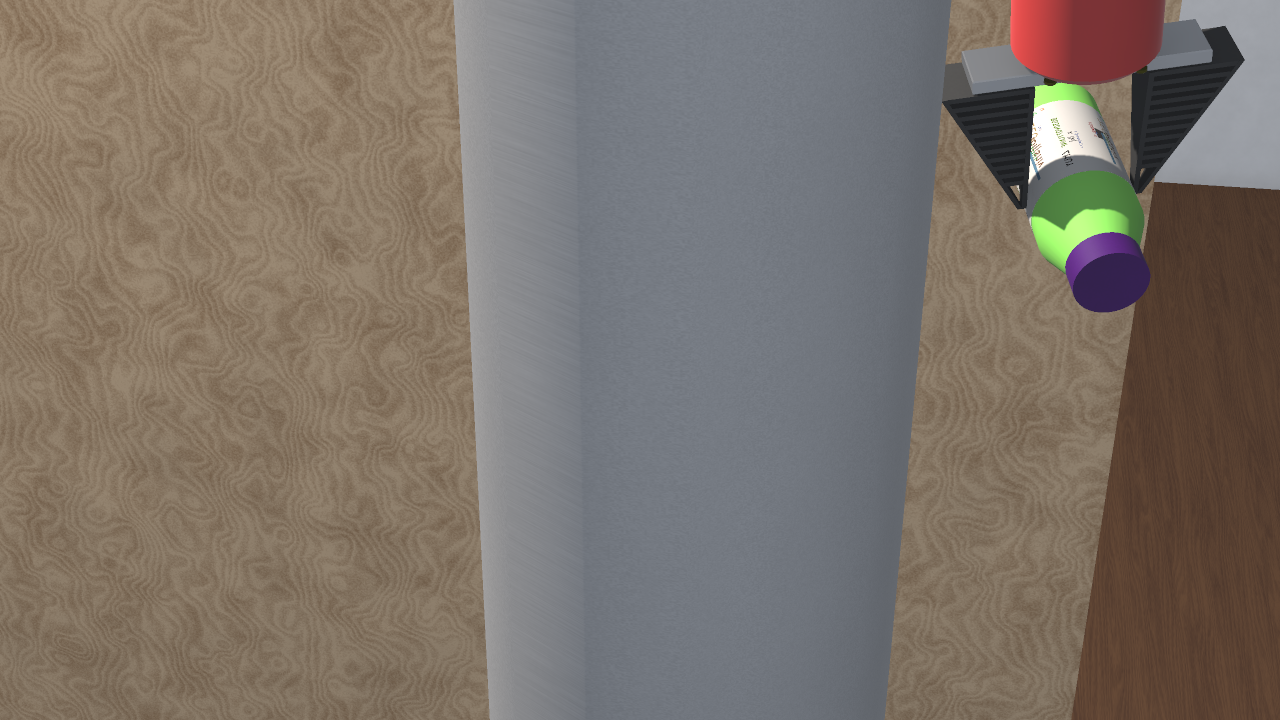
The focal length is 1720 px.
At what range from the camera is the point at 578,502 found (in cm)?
26.6

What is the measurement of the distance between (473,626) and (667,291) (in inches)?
32.13

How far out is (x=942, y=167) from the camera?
0.82 metres

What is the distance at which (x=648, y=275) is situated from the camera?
0.24 metres

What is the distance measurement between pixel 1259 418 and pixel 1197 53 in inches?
89.21

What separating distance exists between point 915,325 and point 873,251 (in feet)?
0.09

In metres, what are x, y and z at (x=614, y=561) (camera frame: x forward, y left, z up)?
(0.269, 0.004, -0.031)

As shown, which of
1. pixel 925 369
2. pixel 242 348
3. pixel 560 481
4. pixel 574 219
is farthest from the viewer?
pixel 242 348

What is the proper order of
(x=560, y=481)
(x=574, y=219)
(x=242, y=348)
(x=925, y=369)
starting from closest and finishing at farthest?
(x=574, y=219) → (x=560, y=481) → (x=925, y=369) → (x=242, y=348)

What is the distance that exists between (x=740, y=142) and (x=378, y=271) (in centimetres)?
70.0

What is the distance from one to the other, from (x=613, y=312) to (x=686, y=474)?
28 mm

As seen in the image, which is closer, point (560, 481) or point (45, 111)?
point (560, 481)

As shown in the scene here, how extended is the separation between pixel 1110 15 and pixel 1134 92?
7.0 cm

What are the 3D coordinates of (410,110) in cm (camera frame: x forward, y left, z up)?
(86.2, 11.5, 12.5)

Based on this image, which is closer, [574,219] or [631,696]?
[574,219]

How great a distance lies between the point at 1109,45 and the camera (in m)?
0.63

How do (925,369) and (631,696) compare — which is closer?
(631,696)

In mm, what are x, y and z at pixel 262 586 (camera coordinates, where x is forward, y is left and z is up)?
(1052, 231, -138)

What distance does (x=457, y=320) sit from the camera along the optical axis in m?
0.92

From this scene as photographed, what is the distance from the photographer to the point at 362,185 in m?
0.89

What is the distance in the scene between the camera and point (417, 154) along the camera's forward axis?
0.87 metres

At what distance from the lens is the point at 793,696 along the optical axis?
11.16 inches

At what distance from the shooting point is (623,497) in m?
0.26
